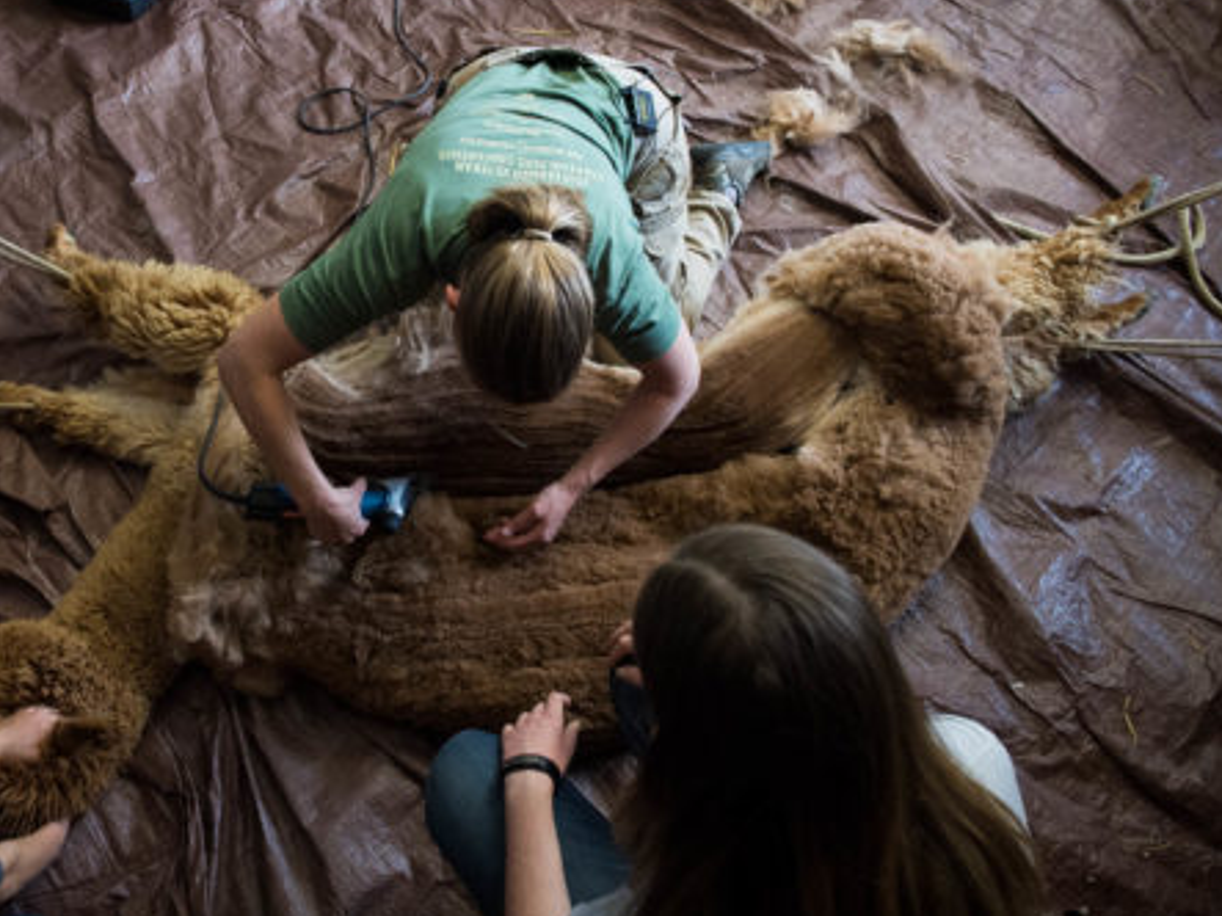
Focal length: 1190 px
Between the green t-shirt and point (583, 536), which is further from where the shot was taken?
Point (583, 536)
Tell me by how much point (834, 161) is farther from the camera than the khaki pants at (657, 188).
About 0.49 metres
How far off is the green t-shirt at (464, 175) from the khaki pants at (657, 188)?
About 0.52 metres
